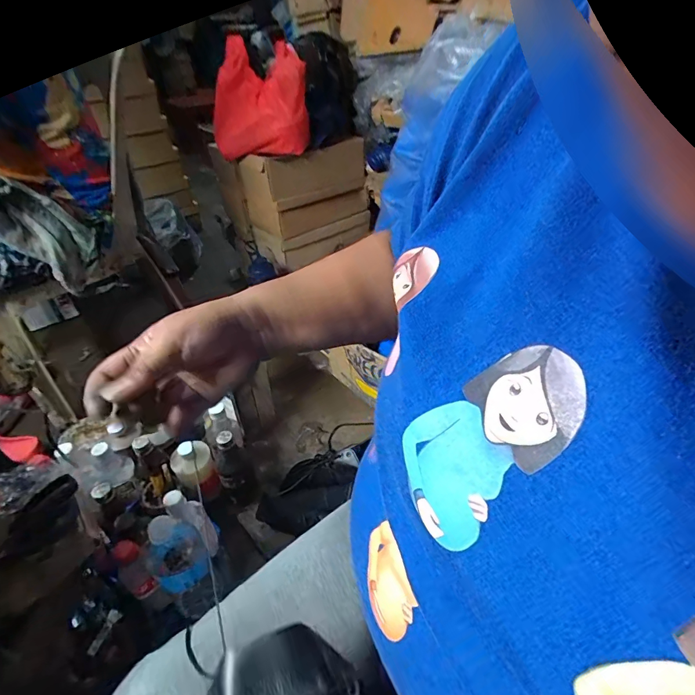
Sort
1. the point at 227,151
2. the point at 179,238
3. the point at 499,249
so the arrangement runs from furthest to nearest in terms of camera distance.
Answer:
the point at 179,238, the point at 227,151, the point at 499,249

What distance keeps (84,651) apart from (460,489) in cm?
72.4

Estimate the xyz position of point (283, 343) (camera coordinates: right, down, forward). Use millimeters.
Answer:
(-55, -4, 335)

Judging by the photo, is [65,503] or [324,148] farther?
[324,148]

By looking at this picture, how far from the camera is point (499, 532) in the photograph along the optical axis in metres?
0.145

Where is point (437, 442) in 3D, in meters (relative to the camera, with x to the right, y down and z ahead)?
(0.039, 0.041, 0.166)

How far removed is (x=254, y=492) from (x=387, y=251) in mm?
636

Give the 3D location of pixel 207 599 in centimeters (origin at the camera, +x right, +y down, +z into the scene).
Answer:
(-24.4, 44.2, 68.5)

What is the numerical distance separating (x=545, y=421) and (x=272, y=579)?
27.7 centimetres

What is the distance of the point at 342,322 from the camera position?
1.160 ft

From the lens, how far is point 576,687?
122 mm

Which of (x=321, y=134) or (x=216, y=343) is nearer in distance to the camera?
(x=216, y=343)

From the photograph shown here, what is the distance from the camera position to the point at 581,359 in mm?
142

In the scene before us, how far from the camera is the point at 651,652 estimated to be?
0.107 m

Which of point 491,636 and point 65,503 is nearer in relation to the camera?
point 491,636

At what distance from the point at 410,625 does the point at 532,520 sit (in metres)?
0.099

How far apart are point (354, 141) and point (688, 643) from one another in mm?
1221

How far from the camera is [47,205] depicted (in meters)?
0.681

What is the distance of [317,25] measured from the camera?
1113 mm

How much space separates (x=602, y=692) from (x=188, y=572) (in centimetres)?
59.4

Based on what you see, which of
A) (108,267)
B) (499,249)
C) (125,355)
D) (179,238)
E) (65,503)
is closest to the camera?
(499,249)

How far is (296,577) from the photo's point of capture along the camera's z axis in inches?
12.17

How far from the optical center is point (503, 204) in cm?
18.2
